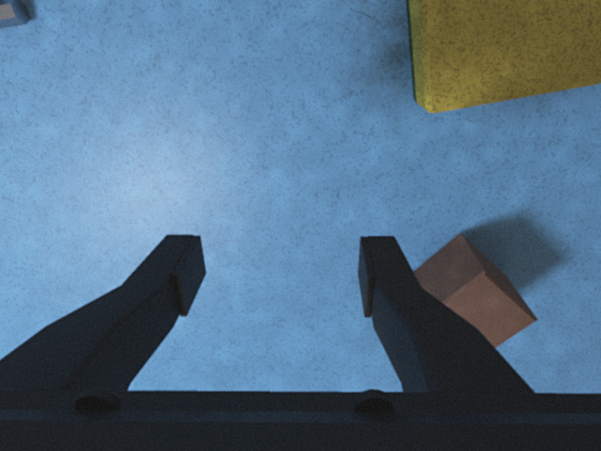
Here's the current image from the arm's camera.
**Question:** The spot at pixel (192, 47) to the cube at (475, 290), how far? Answer in a sentence.
**Answer:** The distance of the spot at pixel (192, 47) from the cube at (475, 290) is about 156 mm.

**Question:** Let me know the depth of the cube at (475, 290). Answer in a sentence.
**Answer:** Looking through the camera, the cube at (475, 290) is about 156 mm away.

**Question:** Estimate how far the spot at pixel (470, 164) lies from the spot at pixel (304, 351) in the physical scene. Answer in a sentence.
**Answer:** Measured point to point, the spot at pixel (304, 351) and the spot at pixel (470, 164) are 140 mm apart.

**Question:** I want to know how far the spot at pixel (170, 86) is from the spot at pixel (341, 198). Answer in a sentence.
**Answer:** distance from the spot at pixel (170, 86) to the spot at pixel (341, 198) is roughly 91 mm

